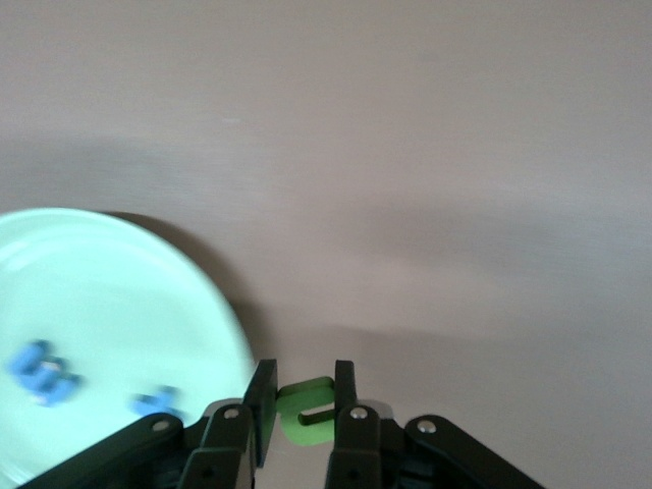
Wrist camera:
Q: From the camera's point of view, is the surface at (351, 381) or the surface at (572, 28) farther away? Tell me briefly.
A: The surface at (572, 28), by depth.
Q: the depth at the green plate seen at (113, 326)? A rough figure will do. Tell me briefly.
A: Approximately 0.23 m.
Q: The surface at (34, 103) closer than 0.37 m to the lens? Write 1 for yes and 0 for no.
A: 1
Q: What's the spatial distance between the green plate seen at (113, 326) and the surface at (145, 369)? A rough figure will do. Tell me briefly.
A: Close to 0.03 m.
Q: Depth reading at the surface at (370, 57)? A rough figure will do. Tell me briefly.
A: Looks like 0.21 m.
Q: Say the depth of the surface at (322, 321). A rough figure will do. Tell me briefly.
A: Around 0.22 m.
Q: Is distance camera to the surface at (28, 394) smaller than 0.12 m? Write 1 for yes and 0 for no.
A: 0
